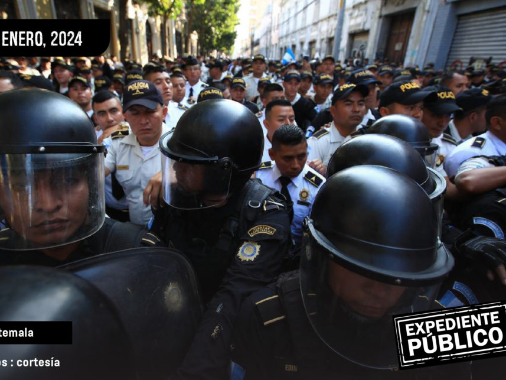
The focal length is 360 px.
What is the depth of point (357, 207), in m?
0.582
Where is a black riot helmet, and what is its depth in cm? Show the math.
Pixel: (369, 261)
Endpoints: (355, 361), (382, 167)
Size in pixels = sqrt((382 - 355)^2 + (361 - 167)^2) = 196 px
True size: about 32.3 cm
Distance = focal length * true size / size in pixels = 360 * 32.3 / 196 = 59.3 cm
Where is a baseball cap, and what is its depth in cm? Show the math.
Pixel: (405, 94)
Endpoints: (380, 95), (436, 93)
Size in pixels = sqrt((436 - 380)^2 + (95 - 93)^2) = 56 px
True size: about 25.1 cm
Distance = focal length * true size / size in pixels = 360 * 25.1 / 56 = 161.4 cm
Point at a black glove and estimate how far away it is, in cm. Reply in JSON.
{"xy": [490, 250], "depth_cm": 77.1}
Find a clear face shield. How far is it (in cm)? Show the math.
Pixel: (356, 302)
Endpoints: (302, 255), (398, 361)
Size in pixels = sqrt((398 - 302)^2 + (361 - 255)^2) = 143 px
True size: about 24.6 cm
Distance = focal length * true size / size in pixels = 360 * 24.6 / 143 = 61.9 cm
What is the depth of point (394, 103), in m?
1.609
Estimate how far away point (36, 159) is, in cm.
63.1
